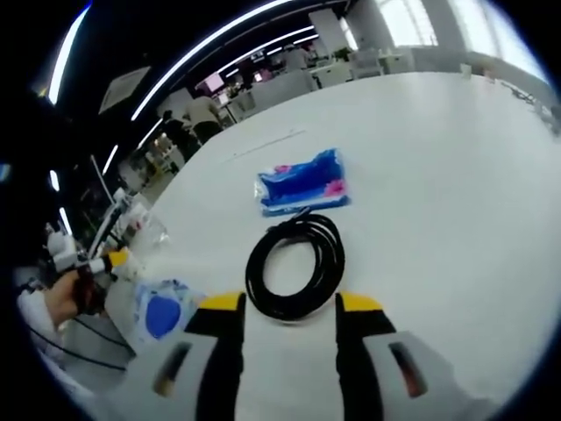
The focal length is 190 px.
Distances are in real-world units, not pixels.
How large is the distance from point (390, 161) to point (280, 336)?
10.40 inches

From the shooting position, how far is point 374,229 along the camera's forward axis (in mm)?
178

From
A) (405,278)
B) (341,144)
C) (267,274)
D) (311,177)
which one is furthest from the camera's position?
(341,144)

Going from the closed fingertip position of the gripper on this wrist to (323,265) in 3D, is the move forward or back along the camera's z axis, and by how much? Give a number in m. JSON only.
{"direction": "forward", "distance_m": 0.039}

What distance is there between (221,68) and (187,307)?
571.0 centimetres

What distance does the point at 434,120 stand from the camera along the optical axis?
256mm

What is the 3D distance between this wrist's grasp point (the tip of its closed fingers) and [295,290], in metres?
0.048

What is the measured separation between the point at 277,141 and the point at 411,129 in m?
0.336

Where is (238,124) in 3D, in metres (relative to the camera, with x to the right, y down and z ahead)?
(-0.305, -0.549, 1.008)

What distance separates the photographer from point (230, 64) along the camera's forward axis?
3.647 m

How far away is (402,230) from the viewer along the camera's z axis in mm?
161

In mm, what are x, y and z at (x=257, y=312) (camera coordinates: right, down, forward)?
(-32, 103, 169)

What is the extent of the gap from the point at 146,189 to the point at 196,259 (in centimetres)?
577.2

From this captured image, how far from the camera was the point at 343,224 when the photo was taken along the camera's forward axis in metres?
0.202

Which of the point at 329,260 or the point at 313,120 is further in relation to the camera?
the point at 313,120

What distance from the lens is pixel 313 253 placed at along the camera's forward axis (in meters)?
0.192

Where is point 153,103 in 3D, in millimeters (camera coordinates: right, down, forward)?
(-3907, -3200, 3520)

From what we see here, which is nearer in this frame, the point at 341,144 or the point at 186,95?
the point at 341,144

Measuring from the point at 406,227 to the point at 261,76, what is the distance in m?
3.438

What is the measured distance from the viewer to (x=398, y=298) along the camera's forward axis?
12.2 cm

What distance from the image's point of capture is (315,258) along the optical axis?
18.8 cm

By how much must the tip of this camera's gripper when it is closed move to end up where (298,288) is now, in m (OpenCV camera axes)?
(-0.001, 0.020, 0.044)

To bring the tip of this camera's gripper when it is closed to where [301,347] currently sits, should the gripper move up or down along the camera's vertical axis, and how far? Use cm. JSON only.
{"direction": "down", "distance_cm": 6.1}

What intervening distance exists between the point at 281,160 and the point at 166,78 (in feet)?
15.783

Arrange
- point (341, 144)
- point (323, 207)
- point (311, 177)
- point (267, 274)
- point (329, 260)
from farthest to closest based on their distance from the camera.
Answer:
point (341, 144)
point (311, 177)
point (323, 207)
point (267, 274)
point (329, 260)

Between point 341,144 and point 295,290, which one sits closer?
point 295,290

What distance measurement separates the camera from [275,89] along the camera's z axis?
114.9cm
